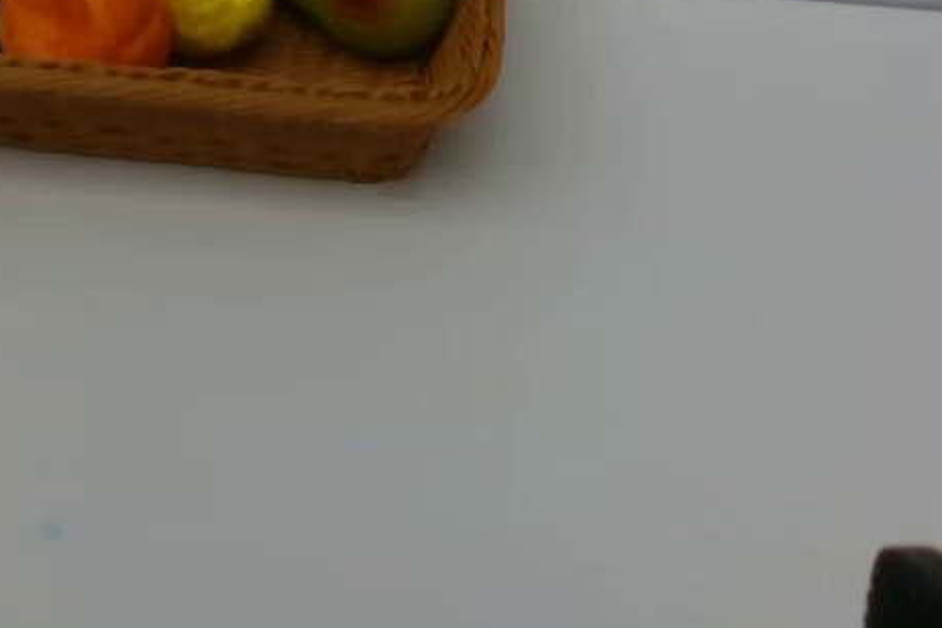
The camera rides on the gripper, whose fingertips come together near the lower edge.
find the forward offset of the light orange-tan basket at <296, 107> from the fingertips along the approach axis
0.365 metres
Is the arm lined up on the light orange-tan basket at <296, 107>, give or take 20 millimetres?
nope
